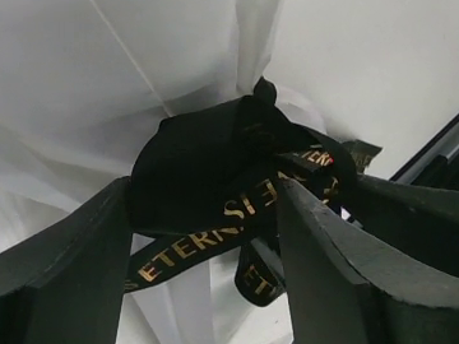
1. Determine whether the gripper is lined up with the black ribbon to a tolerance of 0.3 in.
no
